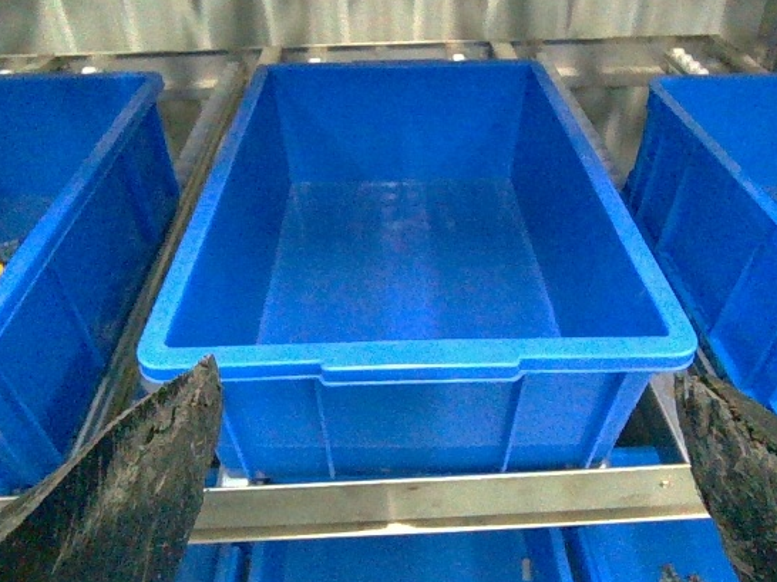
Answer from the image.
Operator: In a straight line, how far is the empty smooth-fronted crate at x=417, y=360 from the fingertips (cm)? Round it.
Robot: 24 cm
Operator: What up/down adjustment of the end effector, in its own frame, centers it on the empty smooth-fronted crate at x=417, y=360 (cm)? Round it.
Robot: down by 15 cm
